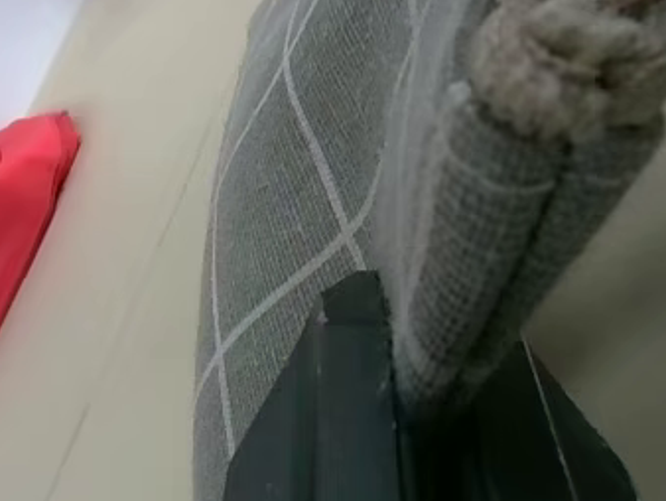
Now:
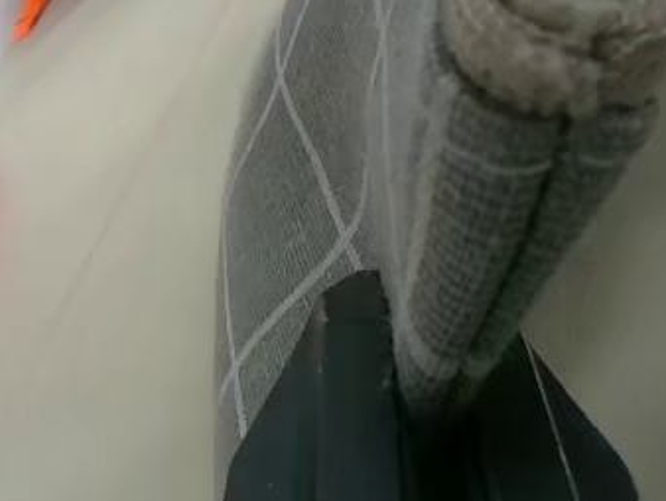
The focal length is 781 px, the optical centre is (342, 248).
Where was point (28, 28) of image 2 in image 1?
out of view
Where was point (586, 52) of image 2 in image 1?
on the gripper
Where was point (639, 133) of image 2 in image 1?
on the gripper
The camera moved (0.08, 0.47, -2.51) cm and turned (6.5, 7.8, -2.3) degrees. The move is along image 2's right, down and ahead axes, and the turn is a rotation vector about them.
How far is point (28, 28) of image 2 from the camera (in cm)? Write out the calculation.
Match in image 1: out of view, so can't triangulate
Depth ≈ 64.2 cm
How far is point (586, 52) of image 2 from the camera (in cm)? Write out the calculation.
Match in image 1: it moves with the camera, so can't triangulate
Depth ≈ 5.4 cm
